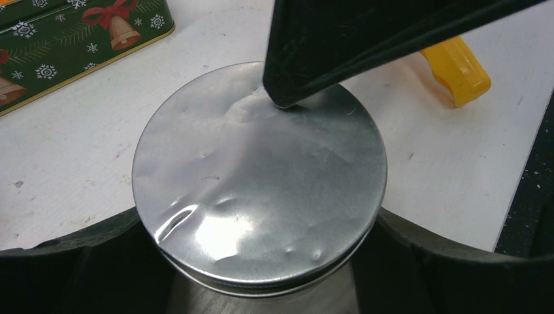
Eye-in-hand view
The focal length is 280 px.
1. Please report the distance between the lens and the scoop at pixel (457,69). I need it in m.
~0.17 m
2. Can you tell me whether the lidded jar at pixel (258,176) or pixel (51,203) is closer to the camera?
the lidded jar at pixel (258,176)
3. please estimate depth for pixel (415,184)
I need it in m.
~0.16 m
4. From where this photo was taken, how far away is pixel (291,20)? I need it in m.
~0.08 m
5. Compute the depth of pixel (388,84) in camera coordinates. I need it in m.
~0.19 m
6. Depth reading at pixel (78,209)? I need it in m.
~0.15 m
